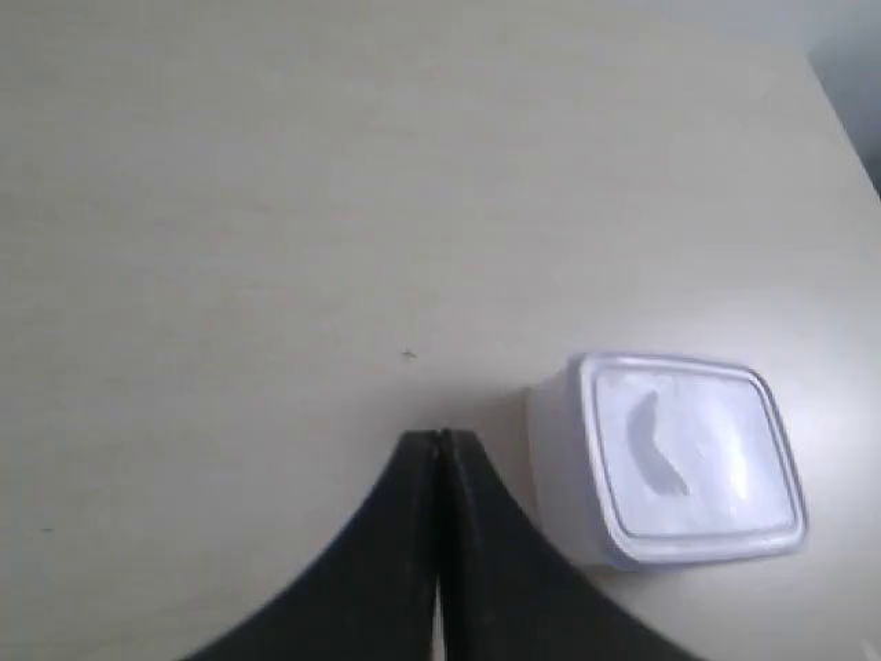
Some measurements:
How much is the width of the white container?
Around 124 mm, I'd say.
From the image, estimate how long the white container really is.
About 179 mm.
